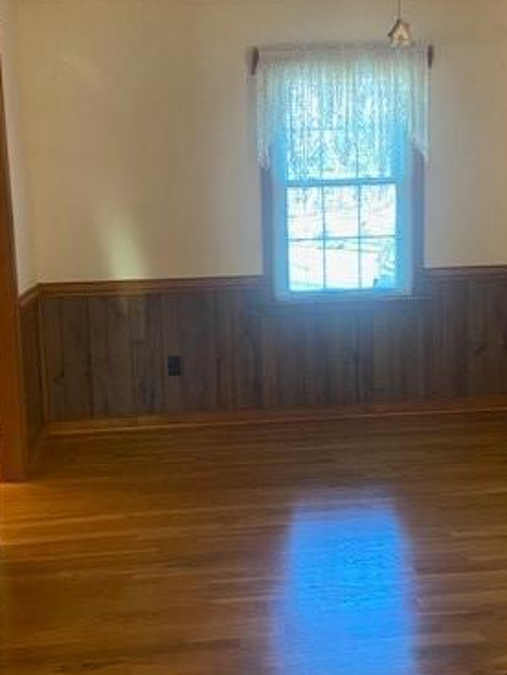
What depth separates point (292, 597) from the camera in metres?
3.06

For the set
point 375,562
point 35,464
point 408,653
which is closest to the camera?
point 408,653

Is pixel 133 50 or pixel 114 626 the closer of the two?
pixel 114 626

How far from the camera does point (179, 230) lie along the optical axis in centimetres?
513

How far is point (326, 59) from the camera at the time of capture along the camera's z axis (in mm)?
4939

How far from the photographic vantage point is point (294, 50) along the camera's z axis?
4.93m

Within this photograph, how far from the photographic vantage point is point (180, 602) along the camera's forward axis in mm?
3035

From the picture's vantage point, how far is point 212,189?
510 cm

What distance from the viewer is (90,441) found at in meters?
5.06

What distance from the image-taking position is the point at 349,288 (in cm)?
527

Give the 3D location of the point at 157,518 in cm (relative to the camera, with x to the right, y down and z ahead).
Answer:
(-42, 80, 383)

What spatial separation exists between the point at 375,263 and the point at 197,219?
1117mm

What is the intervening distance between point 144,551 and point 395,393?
235 centimetres

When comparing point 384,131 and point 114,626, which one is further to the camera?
point 384,131

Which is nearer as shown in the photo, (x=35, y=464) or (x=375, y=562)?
(x=375, y=562)

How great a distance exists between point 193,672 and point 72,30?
12.0ft

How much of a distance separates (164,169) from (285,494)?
210cm

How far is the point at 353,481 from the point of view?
4.22m

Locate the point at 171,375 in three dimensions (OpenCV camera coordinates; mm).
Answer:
(-493, 226, 5227)

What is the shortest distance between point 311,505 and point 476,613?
3.76 ft

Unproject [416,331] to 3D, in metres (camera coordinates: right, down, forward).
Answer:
(1.00, -0.04, 5.30)

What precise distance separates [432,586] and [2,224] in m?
2.61

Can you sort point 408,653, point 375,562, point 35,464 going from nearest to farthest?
1. point 408,653
2. point 375,562
3. point 35,464
